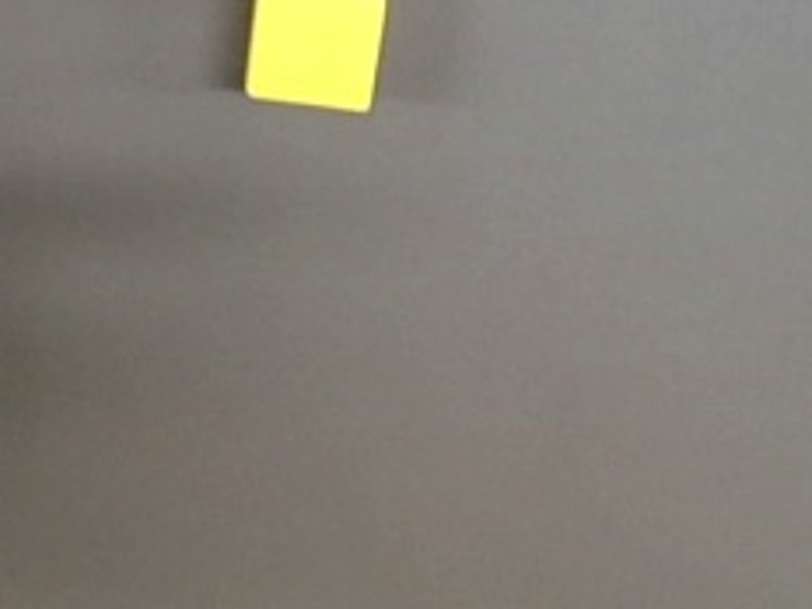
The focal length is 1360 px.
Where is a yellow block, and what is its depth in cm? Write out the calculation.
Location: (320, 15)
Edge pixels: (252, 28), (380, 44)
Size in the image = √((380 - 252)² + (44 - 28)²) = 129 px
Actual size ≈ 5.1 cm
Distance = focal length · actual size / size in the image = 1360 · 5.1 / 129 = 53.8 cm
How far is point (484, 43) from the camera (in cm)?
57.8
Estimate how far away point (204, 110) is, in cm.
59.3
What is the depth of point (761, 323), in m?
0.611
